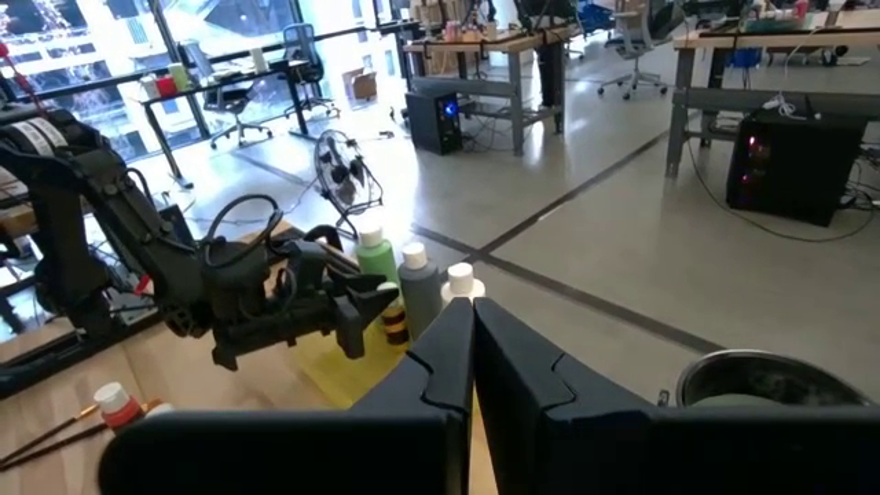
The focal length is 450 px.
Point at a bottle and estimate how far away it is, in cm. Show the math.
Position in the image: (462, 286)
Endpoints: (443, 286), (477, 279)
Size in the image = √((477 - 443)² + (286 - 279)²) = 35 px
Actual size ≈ 3.8 cm
Distance = focal length · actual size / size in the image = 450 · 3.8 / 35 = 48.9 cm
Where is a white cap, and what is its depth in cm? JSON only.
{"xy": [414, 249], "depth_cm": 54.1}
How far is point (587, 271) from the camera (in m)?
2.114
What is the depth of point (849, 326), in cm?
159.9
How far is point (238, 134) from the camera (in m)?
4.765
